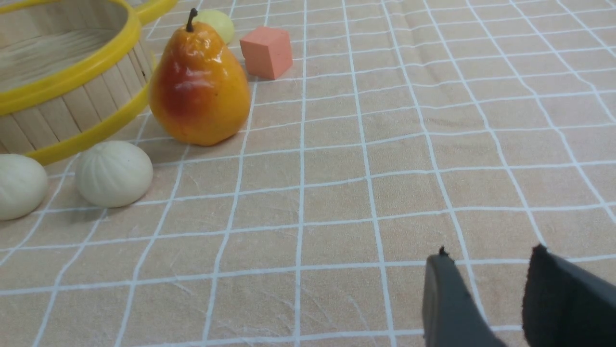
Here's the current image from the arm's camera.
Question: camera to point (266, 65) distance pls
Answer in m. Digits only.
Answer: 0.433

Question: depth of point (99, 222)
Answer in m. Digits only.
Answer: 0.314

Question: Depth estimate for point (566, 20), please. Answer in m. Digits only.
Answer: 0.450

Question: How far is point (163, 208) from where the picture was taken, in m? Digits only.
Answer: 0.317

